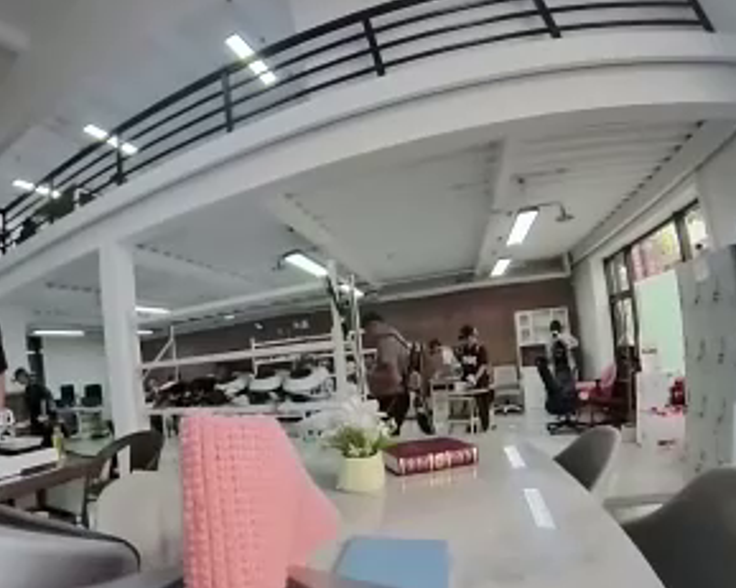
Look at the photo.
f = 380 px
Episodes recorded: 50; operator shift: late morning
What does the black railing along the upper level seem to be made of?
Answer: It seems to be made of metal painted black.
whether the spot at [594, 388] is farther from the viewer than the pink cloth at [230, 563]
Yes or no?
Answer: Yes
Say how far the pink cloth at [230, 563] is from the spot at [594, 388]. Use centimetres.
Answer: 605cm
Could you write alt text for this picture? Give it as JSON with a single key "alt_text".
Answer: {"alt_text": "A tilted view across a pale table in a large workshop, with people and shelving in the background beneath a railed upper level."}
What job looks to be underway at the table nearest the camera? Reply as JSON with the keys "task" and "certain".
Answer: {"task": "possibly handling or moving a piece of fabric at the table", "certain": false}
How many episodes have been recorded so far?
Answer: So far, 50 episodes have been recorded.
